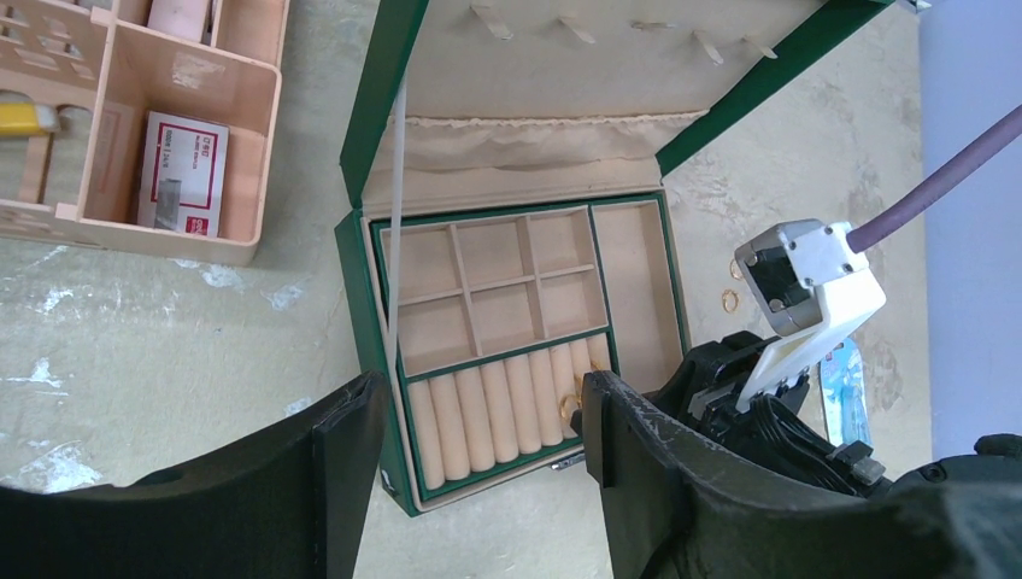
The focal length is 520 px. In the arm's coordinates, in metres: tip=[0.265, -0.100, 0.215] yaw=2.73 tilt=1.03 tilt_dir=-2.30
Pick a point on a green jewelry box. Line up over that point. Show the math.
Green jewelry box: pixel (627, 276)
Spot straight below the gripper: (352, 368)
Error right in the image ≈ 0.187 m
Error up in the image ≈ 0.067 m
Image right, in the arm's axes = (cos(yaw), sin(yaw)) = (cos(2.73), sin(2.73)) = (-0.916, 0.400)
Image up, in the arm's axes = (-sin(yaw), cos(yaw)) = (-0.400, -0.916)
Move = error right * image right + error up * image up = 0.187 * (-0.916, 0.400) + 0.067 * (-0.400, -0.916) = (-0.198, 0.013) m
Goal = tip + move = (0.265, -0.100) + (-0.198, 0.013) = (0.067, -0.087) m
Length of the move = sqrt((-0.198)^2 + 0.013^2) = 0.198 m
Lined up before moving (within 0.02 m)? 0.198 >= 0.02, so no
